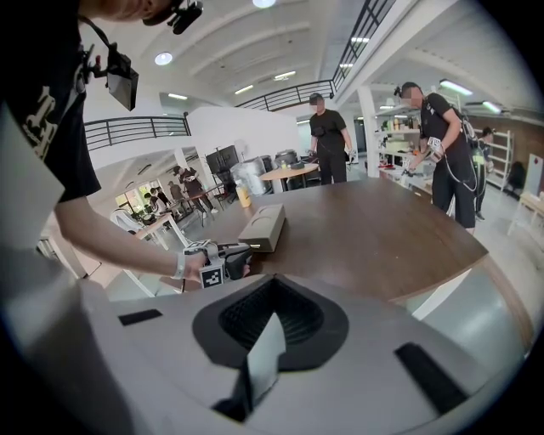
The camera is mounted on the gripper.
> How far off is pixel (183, 116) from pixel (254, 241)?
A: 6.43 m B: 12.98 m
A
> Could you tell me how far apart pixel (264, 121) and pixel (280, 158) really are?
A: 3.02 m B: 5.69 m C: 1.60 m
C
> What's the length of the vector from pixel (328, 196) to pixel (221, 129)?
A: 1.24 m B: 2.38 m C: 4.59 m
C
> At what distance from the camera does pixel (264, 121) appear?
A: 3.41 m B: 1.91 m
A
> Compute the depth of pixel (221, 129) in camera coordinates.
A: 3.71 m B: 6.66 m C: 1.15 m D: 2.07 m
A
> Is it pixel (254, 241) or pixel (359, 188) that's closer to the camera?
A: pixel (254, 241) B: pixel (359, 188)
A
> How far is pixel (183, 116) from where the picture was taken?
A: 7.84 m B: 16.03 m C: 3.83 m D: 32.77 m
C
